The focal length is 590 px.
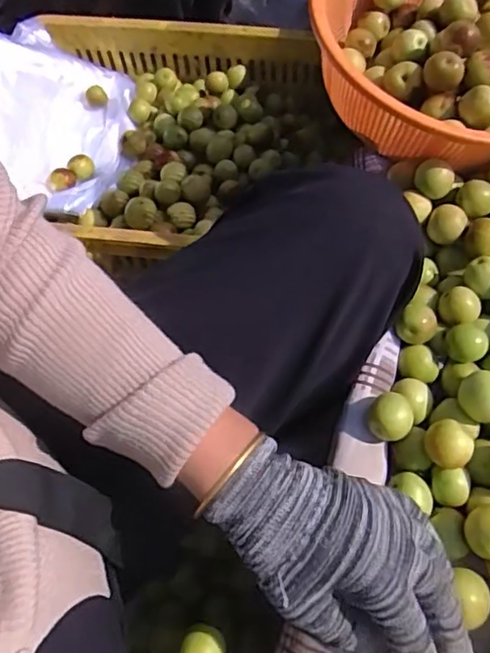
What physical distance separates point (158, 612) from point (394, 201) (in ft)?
1.571

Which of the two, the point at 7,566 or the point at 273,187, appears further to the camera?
the point at 273,187

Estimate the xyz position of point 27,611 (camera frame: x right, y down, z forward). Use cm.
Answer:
(-10.1, 13.1, 29.3)

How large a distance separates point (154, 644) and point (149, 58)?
77.3 cm

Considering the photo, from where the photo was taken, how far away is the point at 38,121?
816 millimetres

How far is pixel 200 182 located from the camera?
28.93 inches

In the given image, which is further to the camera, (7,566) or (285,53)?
(285,53)

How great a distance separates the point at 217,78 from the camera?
0.848 meters

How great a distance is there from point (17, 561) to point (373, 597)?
0.171 m

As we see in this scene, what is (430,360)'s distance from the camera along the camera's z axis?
1.499 ft

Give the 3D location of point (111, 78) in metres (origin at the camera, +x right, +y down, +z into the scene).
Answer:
(-0.197, -0.369, 0.866)

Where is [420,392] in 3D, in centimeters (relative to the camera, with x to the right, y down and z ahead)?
(13.2, 4.9, 44.4)

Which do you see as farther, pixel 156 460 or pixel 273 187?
pixel 273 187

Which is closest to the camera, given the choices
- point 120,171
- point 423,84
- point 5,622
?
point 5,622

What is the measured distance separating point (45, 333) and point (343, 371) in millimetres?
220

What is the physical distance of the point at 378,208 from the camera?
0.391 metres

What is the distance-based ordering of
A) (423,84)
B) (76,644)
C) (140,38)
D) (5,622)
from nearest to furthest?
(5,622) → (76,644) → (423,84) → (140,38)

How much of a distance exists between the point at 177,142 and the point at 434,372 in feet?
1.646

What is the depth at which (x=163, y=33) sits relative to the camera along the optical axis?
0.845m

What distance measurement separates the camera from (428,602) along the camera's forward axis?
312mm

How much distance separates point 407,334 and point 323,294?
9.7 centimetres

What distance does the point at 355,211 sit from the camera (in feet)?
1.283

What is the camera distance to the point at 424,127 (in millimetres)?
447
